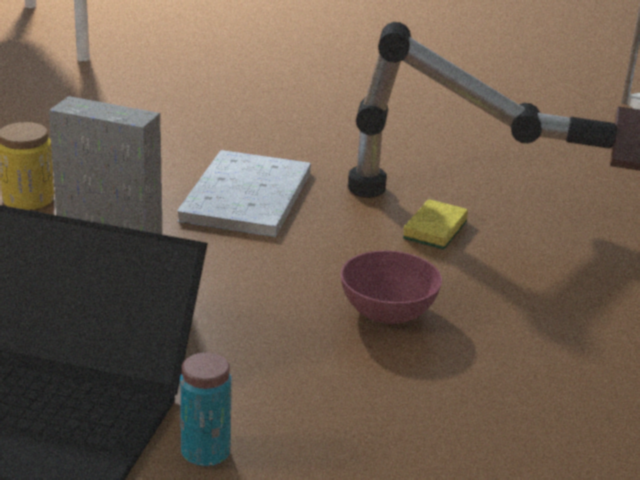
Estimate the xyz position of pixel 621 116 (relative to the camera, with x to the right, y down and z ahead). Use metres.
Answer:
(0.508, -0.208, 2.007)

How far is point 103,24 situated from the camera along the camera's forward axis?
9.137ft

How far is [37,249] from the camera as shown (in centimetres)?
160.4

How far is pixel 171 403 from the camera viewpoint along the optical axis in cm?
153.4

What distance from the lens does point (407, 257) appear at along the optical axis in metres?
1.793

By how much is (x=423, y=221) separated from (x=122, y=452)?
0.724 metres

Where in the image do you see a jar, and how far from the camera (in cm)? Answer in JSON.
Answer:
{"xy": [205, 409], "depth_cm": 139.3}

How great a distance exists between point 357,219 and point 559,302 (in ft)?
1.258

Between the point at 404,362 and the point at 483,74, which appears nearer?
the point at 404,362

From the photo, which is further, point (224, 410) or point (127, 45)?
point (127, 45)

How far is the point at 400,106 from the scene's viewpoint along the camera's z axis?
244.3 cm

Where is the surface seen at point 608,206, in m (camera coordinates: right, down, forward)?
(0.508, -0.059, 2.095)

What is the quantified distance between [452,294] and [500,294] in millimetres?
74

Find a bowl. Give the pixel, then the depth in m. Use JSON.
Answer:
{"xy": [390, 285], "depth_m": 1.800}

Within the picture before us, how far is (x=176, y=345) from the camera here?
1.551 m

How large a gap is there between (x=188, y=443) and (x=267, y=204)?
25.59 inches

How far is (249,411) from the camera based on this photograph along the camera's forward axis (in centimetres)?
154.0

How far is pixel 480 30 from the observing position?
287.5cm

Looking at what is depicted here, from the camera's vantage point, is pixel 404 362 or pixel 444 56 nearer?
pixel 404 362
